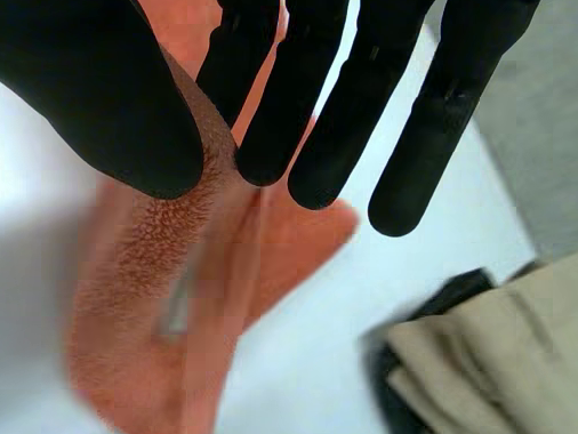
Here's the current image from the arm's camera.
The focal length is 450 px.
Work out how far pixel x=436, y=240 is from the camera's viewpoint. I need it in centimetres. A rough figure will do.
52

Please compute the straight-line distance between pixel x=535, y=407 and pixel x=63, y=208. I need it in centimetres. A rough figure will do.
30

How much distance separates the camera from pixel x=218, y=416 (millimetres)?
275

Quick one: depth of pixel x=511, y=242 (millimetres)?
672

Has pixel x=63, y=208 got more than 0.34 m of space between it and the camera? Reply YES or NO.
NO.

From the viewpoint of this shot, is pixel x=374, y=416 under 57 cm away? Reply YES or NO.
YES.

